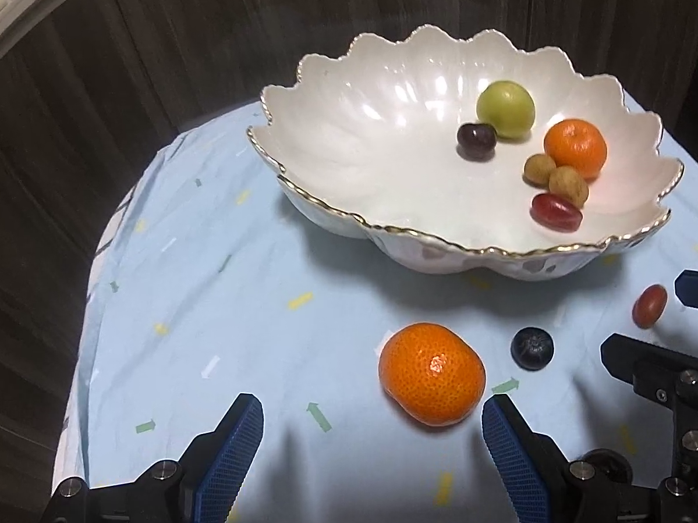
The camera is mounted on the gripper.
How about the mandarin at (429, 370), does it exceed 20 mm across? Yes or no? Yes
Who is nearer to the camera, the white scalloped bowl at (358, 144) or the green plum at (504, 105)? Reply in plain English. Of the white scalloped bowl at (358, 144) and the green plum at (504, 105), nearest the camera position is the green plum.
